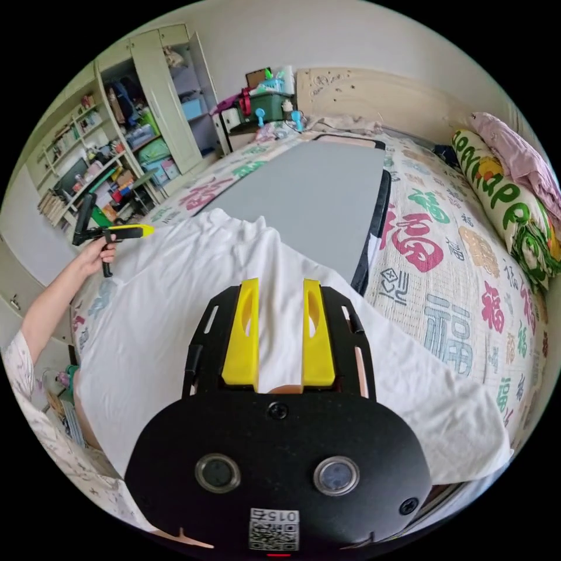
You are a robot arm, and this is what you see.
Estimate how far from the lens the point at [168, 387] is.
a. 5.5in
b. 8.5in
b.

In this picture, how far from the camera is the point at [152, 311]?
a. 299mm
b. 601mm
a.

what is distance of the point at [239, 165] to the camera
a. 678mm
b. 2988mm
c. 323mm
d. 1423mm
a.

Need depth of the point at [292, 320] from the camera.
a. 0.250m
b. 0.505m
a.

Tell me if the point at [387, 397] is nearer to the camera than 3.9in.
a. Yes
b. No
b.

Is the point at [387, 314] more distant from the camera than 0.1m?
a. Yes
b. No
a.

